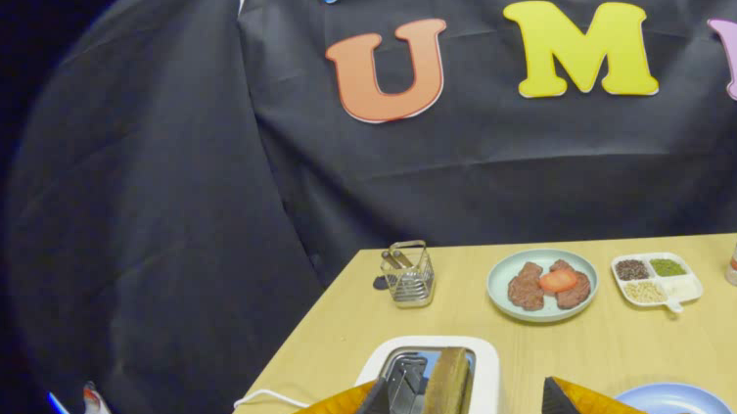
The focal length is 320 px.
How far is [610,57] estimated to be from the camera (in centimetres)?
51.0

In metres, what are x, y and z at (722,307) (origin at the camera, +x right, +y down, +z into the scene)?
(0.557, 0.173, 0.232)

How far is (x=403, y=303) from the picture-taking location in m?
0.554

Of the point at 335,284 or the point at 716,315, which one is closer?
the point at 716,315

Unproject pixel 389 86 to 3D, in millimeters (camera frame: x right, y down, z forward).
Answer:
(29, -359, 771)

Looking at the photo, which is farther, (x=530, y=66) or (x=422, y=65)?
(x=422, y=65)

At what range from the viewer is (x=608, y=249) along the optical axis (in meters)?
0.522

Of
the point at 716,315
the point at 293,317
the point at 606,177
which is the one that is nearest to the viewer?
the point at 716,315

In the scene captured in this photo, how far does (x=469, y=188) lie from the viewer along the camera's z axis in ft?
2.529

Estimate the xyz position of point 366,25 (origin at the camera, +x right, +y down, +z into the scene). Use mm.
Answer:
(-61, -574, 740)

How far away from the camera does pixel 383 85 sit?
77.6 centimetres

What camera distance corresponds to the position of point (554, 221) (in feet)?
2.296

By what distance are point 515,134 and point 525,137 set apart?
0.025 meters

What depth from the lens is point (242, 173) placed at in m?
0.862

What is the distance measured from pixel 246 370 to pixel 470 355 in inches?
33.00

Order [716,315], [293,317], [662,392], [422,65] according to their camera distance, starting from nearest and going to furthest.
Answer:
[662,392] < [716,315] < [422,65] < [293,317]

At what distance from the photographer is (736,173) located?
39.7 centimetres

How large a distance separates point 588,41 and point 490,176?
19.18 inches

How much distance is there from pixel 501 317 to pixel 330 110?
0.733m

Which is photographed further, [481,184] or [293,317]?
[293,317]

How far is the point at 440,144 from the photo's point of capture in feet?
2.512

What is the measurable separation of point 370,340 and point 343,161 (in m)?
0.556

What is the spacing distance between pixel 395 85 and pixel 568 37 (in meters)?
0.452
